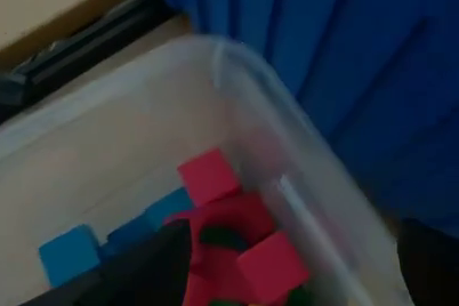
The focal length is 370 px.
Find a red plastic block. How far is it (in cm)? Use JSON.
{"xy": [208, 172], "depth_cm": 22.8}
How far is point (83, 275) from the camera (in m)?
0.069
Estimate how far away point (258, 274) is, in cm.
20.9
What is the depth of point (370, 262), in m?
0.135
